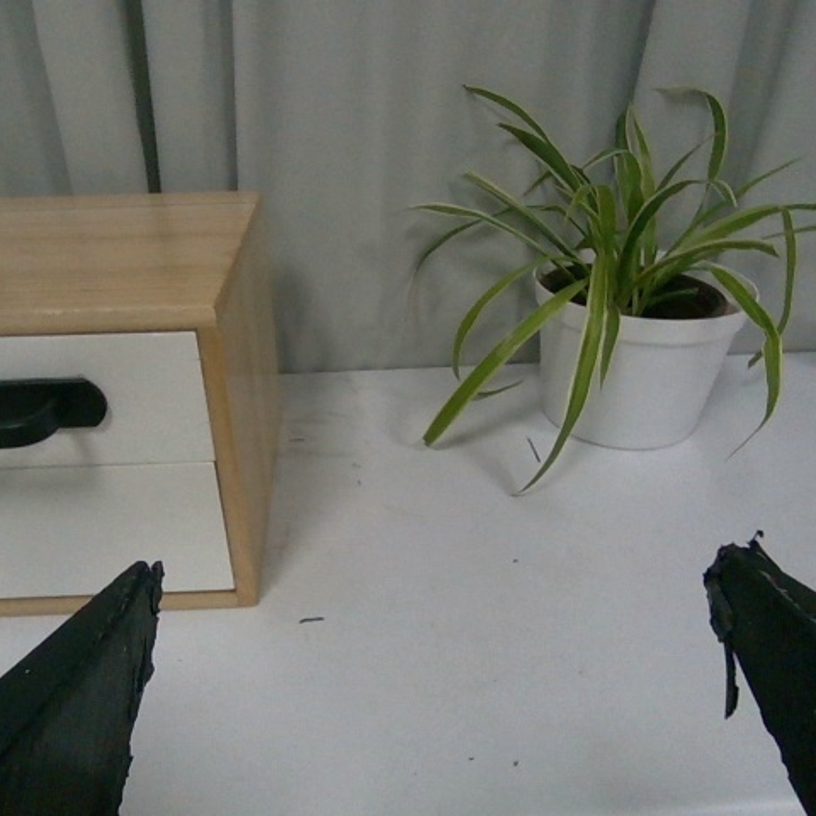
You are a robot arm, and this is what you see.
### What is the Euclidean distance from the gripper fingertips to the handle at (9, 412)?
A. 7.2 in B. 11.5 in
B.

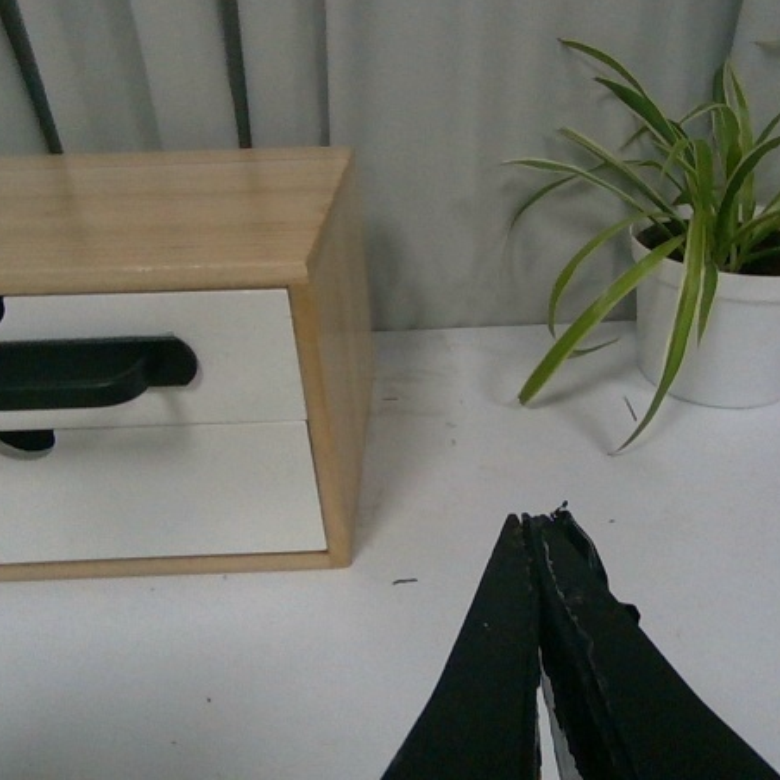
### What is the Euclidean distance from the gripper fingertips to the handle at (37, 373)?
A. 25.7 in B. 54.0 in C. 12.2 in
C.

